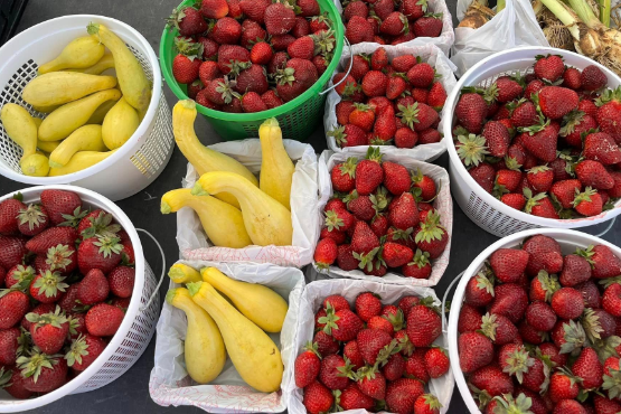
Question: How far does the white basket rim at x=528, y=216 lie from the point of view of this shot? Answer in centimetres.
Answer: 78.3 cm

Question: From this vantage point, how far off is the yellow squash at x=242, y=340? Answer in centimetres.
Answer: 75.6 cm

